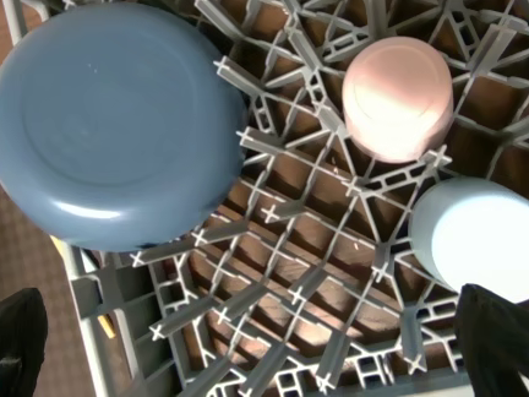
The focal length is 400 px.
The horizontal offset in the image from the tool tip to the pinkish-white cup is 8 centimetres right.
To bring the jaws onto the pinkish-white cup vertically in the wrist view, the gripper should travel 2 centimetres up.
